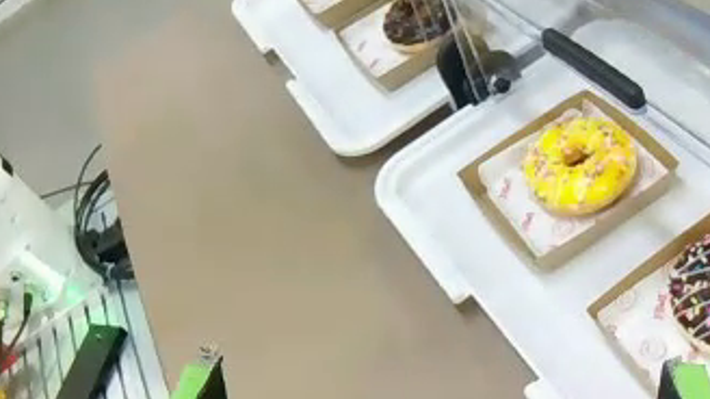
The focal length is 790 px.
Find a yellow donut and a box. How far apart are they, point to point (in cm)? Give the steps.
Yellow donut: pixel (581, 163), depth ≈ 63.9 cm
Box: pixel (570, 235), depth ≈ 62.6 cm
Difference across the image ≈ 5.9 cm
Depth difference = 63.9 − 62.6 = 1.3 cm
Total distance = √(difference across the image² + depth difference²) = √(5.9² + 1.3²) = 6.0 cm
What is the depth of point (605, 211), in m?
0.621
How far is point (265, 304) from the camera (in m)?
0.714
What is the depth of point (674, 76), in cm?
45.6
